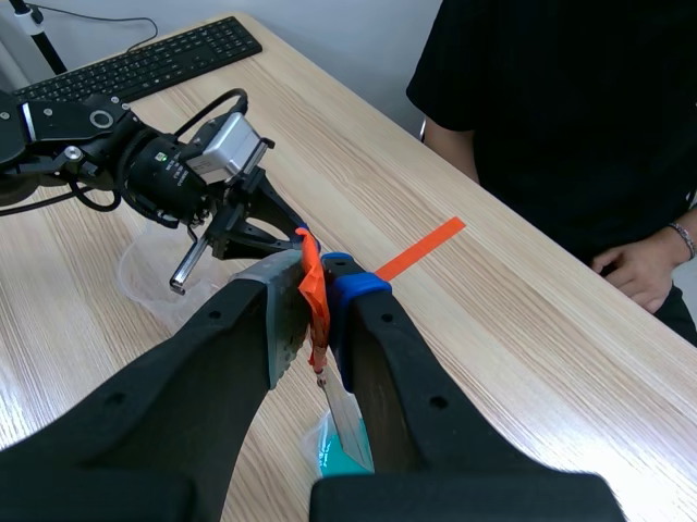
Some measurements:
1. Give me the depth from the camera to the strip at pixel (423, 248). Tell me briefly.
Estimated at 51.8 centimetres.
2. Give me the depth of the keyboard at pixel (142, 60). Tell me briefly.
Estimated at 73.2 centimetres.
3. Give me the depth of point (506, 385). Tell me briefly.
Estimated at 42.4 centimetres.
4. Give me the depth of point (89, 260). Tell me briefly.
Estimated at 51.6 centimetres.
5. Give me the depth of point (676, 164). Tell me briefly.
Estimated at 53.6 centimetres.
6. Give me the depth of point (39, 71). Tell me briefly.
Estimated at 104.5 centimetres.
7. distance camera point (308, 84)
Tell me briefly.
Approximately 71.0 centimetres.
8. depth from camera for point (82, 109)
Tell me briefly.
Maybe 31.9 centimetres.
